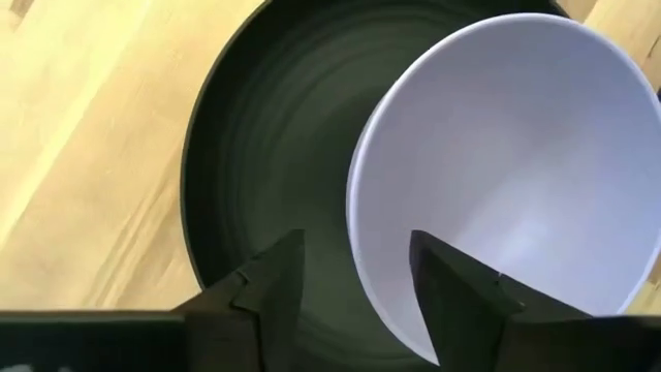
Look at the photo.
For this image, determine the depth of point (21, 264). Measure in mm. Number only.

176

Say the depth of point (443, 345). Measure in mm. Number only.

82

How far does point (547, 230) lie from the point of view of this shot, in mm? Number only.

178

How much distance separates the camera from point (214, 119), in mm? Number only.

166

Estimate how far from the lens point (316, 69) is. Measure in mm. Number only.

185

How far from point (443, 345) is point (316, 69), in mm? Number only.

151

